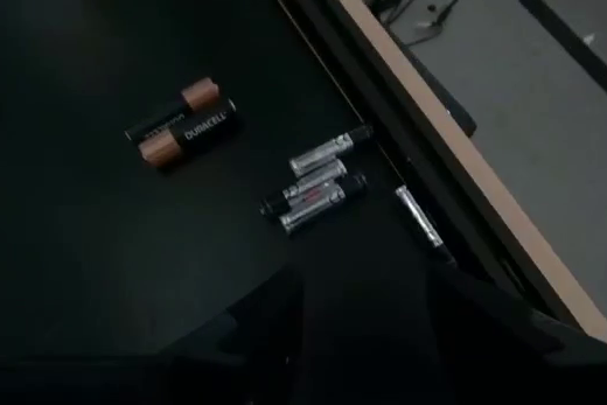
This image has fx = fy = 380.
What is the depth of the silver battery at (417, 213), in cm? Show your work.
Real size: about 3.2 cm
Opposite edges: (399, 187), (440, 245)
Size in the image = sqrt((440 - 399)^2 + (245 - 187)^2) = 71 px
Distance from the camera = focal length * real size / size in the image = 380 * 3.2 / 71 = 17.1 cm
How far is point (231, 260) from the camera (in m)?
0.175
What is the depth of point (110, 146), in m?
0.193
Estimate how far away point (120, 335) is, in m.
0.165
